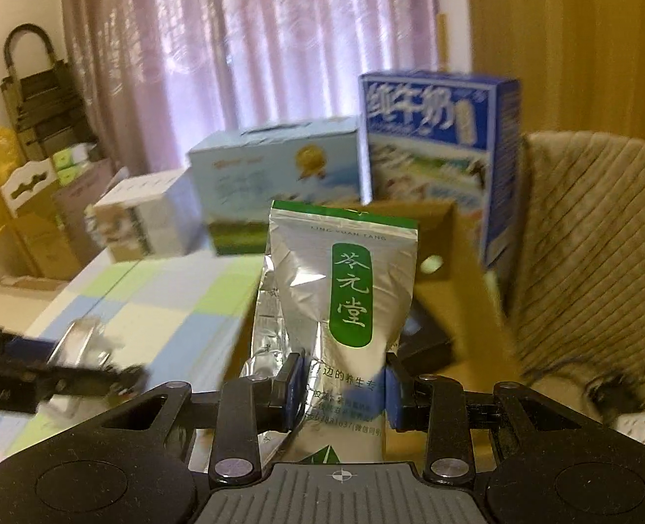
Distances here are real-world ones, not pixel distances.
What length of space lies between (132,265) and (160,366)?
31.2cm

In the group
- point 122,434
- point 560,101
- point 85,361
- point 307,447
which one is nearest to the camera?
point 122,434

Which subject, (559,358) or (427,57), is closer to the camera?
(559,358)

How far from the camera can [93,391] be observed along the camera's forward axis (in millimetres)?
178

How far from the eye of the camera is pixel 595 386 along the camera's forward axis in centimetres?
61.9

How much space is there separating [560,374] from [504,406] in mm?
795

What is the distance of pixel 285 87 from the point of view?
1390 millimetres

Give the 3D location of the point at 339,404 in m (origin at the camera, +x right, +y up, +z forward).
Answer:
(0.005, -0.047, 0.115)

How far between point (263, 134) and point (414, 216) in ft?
0.911

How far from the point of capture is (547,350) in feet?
2.132

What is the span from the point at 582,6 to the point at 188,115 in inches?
62.01

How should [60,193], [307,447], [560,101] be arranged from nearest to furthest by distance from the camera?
[307,447], [560,101], [60,193]

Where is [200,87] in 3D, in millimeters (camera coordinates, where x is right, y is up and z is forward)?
(-545, 772, 1449)

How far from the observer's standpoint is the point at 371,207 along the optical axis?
460 millimetres

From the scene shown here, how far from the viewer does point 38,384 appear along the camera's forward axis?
14.1cm

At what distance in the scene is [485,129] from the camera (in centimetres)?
41.0

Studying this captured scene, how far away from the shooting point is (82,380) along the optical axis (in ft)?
0.563

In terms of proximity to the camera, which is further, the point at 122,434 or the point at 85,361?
the point at 85,361

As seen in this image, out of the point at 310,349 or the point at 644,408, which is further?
the point at 644,408

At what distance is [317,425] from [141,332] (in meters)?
0.485

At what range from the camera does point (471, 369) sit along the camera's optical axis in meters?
0.368

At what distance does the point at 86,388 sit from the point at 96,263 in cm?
64.7

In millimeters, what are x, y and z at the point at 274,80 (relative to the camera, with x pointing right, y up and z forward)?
(-200, 742, 1371)
